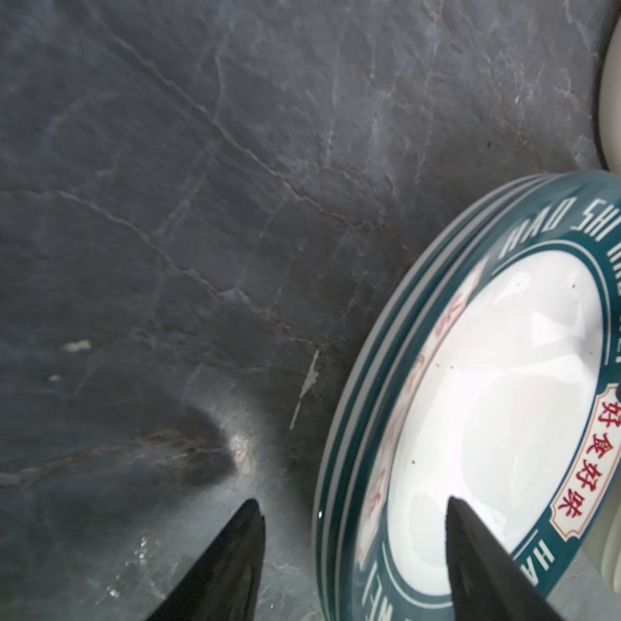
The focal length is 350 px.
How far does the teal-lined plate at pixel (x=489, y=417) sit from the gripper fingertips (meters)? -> 0.077
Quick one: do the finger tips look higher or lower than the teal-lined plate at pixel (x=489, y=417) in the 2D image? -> lower
